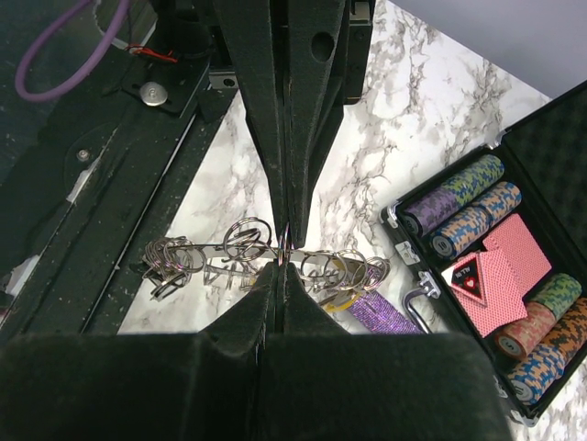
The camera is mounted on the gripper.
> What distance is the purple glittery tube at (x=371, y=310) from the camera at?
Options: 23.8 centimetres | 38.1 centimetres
38.1 centimetres
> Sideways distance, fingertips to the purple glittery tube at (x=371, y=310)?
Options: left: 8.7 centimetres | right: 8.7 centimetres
right: 8.7 centimetres
